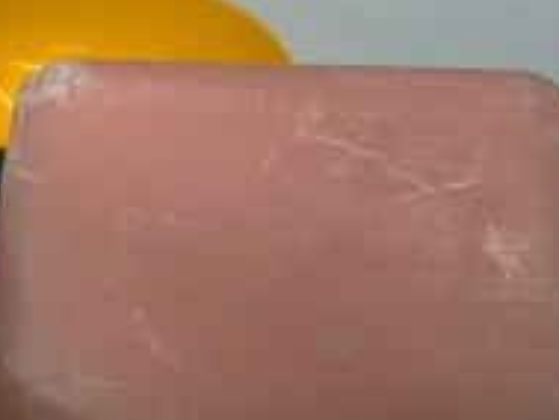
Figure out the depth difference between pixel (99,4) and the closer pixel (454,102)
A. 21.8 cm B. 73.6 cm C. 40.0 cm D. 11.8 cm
D.

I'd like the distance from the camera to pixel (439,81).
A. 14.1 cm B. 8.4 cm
B.

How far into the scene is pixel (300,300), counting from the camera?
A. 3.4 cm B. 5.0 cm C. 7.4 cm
C.

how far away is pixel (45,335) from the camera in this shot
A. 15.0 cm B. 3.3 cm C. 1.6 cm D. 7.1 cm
D.

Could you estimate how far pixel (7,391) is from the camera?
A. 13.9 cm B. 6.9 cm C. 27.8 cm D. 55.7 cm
B.

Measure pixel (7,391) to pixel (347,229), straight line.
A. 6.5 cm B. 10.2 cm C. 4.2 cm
C.

